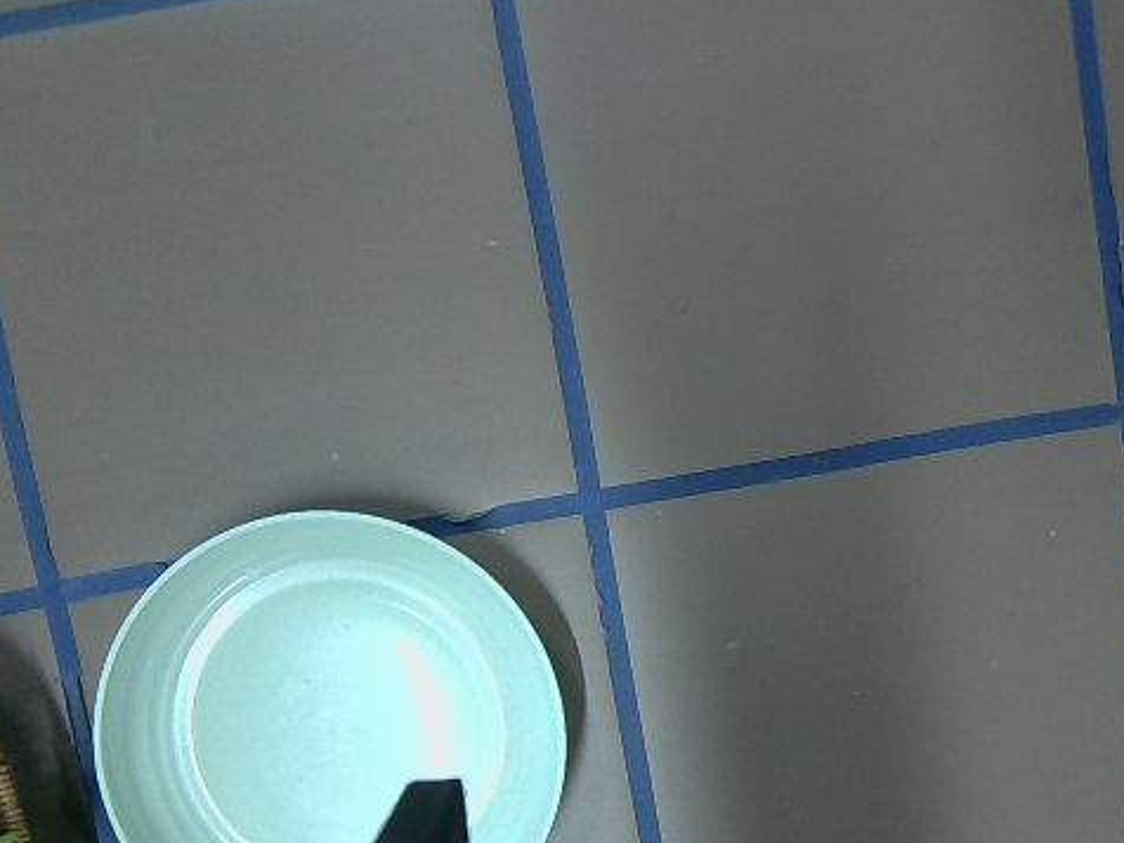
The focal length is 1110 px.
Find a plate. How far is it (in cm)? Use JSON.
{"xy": [317, 659], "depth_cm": 46.2}
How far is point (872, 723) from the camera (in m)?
0.479
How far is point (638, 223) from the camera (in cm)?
45.5
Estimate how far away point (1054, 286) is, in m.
0.462
